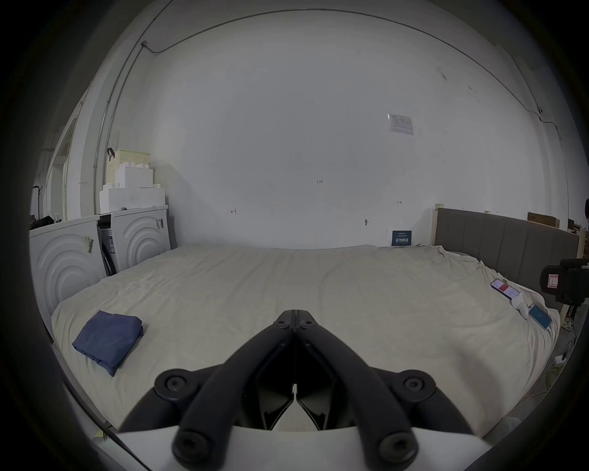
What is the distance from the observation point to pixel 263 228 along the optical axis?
1.261 meters

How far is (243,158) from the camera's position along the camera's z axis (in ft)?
3.866

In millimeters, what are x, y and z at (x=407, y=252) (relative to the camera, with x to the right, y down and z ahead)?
(716, 108, 960)

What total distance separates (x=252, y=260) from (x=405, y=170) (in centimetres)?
124.5

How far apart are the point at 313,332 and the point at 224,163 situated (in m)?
1.383

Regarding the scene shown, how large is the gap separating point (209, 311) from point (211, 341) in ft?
0.440

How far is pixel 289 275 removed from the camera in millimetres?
727

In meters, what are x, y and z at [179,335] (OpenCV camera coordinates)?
(-0.295, 0.257, 0.334)

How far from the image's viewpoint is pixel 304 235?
124.3cm

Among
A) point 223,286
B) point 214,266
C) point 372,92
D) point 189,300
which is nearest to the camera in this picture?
point 189,300

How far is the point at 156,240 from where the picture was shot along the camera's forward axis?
1.060 meters

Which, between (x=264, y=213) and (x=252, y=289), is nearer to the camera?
(x=252, y=289)

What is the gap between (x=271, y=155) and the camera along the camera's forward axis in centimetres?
115.9

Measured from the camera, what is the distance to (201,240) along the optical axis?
4.369ft

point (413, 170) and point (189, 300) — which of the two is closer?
point (189, 300)

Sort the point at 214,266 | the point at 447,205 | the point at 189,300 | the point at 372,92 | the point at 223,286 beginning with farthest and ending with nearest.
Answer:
the point at 447,205 > the point at 372,92 > the point at 214,266 > the point at 223,286 > the point at 189,300

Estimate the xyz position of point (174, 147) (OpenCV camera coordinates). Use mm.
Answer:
(-1093, -809, 1199)

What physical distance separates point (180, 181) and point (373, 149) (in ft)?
5.167

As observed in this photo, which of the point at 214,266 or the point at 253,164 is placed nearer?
the point at 214,266

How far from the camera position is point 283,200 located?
1213 millimetres

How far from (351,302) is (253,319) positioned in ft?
1.000

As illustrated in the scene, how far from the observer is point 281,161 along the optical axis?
1162 mm

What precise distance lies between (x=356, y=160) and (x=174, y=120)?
168.2cm
